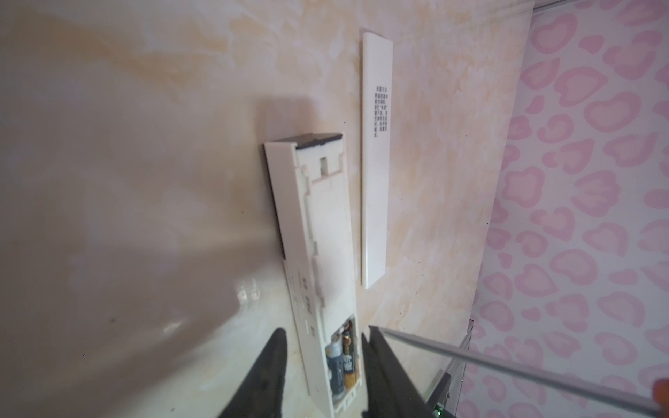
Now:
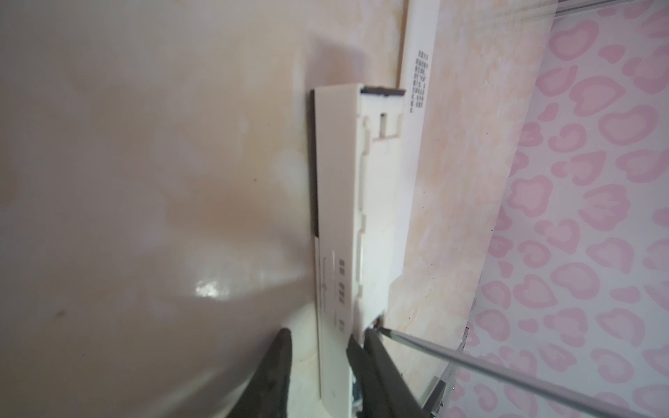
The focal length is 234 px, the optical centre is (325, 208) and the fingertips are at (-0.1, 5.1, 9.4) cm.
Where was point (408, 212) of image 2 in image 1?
[385, 219]
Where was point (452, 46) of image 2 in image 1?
[413, 70]
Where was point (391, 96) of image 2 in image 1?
[327, 143]
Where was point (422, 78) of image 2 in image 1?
[383, 107]
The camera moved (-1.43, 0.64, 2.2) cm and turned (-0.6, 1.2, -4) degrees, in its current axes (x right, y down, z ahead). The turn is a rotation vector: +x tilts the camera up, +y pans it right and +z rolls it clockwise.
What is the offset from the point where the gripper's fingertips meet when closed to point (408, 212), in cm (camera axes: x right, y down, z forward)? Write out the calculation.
In image 1: (385, 219)
Lens distortion: small
With the camera's turn undone = (385, 219) rotated by (0.6, -1.2, 4) degrees = (379, 220)
Shift in x = 379 − 408 = -29 px
Pixels from centre = 379 − 325 = 54 px
Depth = (focal length × move right − pixels from centre × move ahead) ÷ shift = (234 × (-1.43) − 54 × 2.2) ÷ (-29) = (-334.62 − 118.8) ÷ (-29) = -453.42 ÷ (-29) = 15.6 cm
Right of the camera = (x − centre x) × depth ÷ focal length = (408 − 325) × 15.6 ÷ 234 = 5.5 cm
Down from the camera = (y − centre y) × depth ÷ focal length = (212 − 208) × 15.6 ÷ 234 = 0.3 cm
Offset = (right, down, depth) − fingertips = (5.5, 0.3, 15.6) − (-0.1, 5.1, 9.4) = (5.6, -4.8, 6.2) cm
Between the fingers? no
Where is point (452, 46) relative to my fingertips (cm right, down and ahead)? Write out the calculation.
In image 1: (413, 70)
Lens distortion: small
With the camera's turn undone = (413, 70) rotated by (0.6, -1.2, 4) degrees = (417, 74)
Shift in x = 417 − 452 = -35 px
Pixels from centre = 417 − 325 = 92 px
Depth = (focal length × move right − pixels from centre × move ahead) ÷ shift = (234 × (-1.43) − 92 × 2.2) ÷ (-35) = (-334.62 − 202.4) ÷ (-35) = -537.02 ÷ (-35) = 15.3 cm
Right of the camera ≈ 8.3 cm
Down from the camera ≈ -10.0 cm
Offset = (right, down, depth) − fingertips = (8.3, -10.0, 15.3) − (-0.1, 5.1, 9.4) = (8.4, -15.1, 5.9) cm
Between the fingers? no
